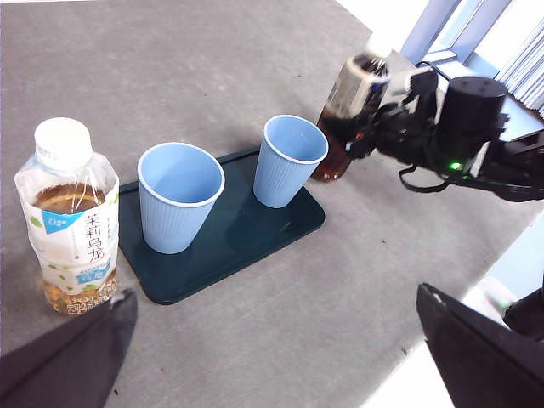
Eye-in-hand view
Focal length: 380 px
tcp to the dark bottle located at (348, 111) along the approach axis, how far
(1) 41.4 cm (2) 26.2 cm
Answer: 1
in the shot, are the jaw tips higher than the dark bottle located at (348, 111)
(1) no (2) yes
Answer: 1
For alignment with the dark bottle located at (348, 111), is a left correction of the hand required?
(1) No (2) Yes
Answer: 1
